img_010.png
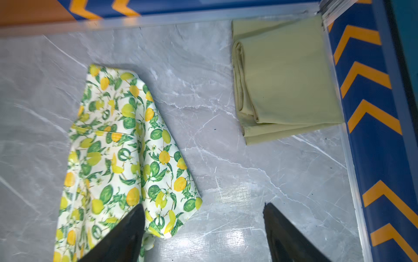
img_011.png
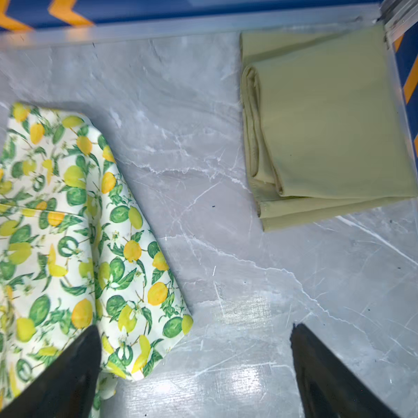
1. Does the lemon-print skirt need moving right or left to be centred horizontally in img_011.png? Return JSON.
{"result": "right"}
